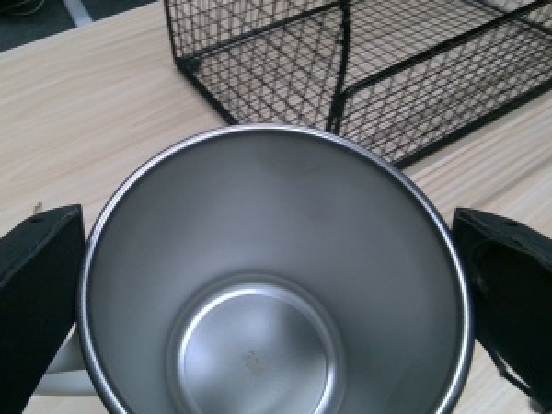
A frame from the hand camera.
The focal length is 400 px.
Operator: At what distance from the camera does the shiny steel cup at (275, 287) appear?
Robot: 12 cm, roughly.
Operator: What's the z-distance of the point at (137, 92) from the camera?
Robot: It's roughly 33 cm from the lens.
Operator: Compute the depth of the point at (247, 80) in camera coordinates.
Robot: Looks like 35 cm.
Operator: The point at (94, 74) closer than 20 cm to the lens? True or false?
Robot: false
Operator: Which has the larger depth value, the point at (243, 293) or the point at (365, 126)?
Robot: The point at (365, 126), by depth.
